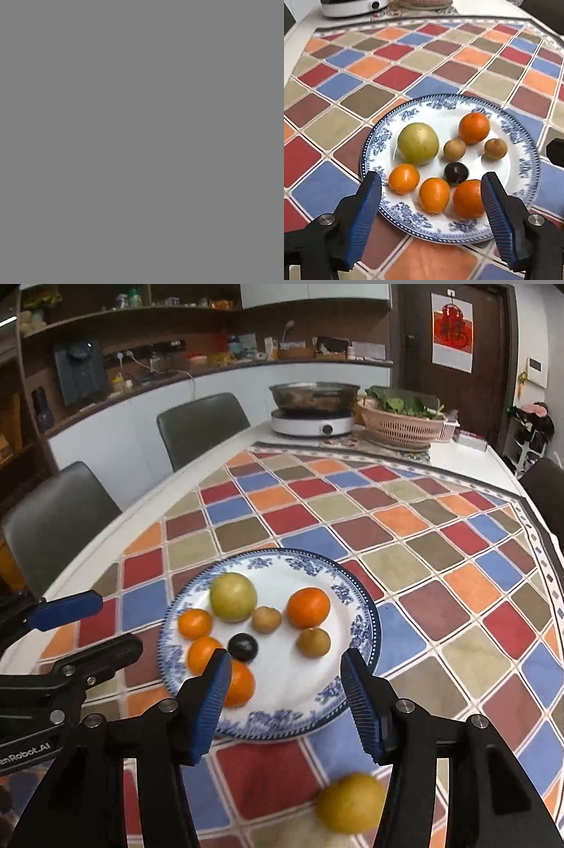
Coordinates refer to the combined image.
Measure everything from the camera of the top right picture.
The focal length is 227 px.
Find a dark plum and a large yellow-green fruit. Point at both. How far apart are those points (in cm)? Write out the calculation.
Dark plum: at (456, 173), depth ≈ 23.5 cm
Large yellow-green fruit: at (417, 143), depth ≈ 24.5 cm
Gap in the image plane ≈ 5.2 cm
Depth gap = 24.5 − 23.5 = 1.0 cm
Distance = √(gap in the image plane² + depth gap²) = √(5.2² + 1.0²) = 5.3 cm
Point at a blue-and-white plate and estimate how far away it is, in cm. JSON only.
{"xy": [522, 134], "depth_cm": 29.0}
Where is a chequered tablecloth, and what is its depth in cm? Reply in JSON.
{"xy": [425, 274], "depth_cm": 17.8}
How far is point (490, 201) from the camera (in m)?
0.105
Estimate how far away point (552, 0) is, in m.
0.702
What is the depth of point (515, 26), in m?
0.632
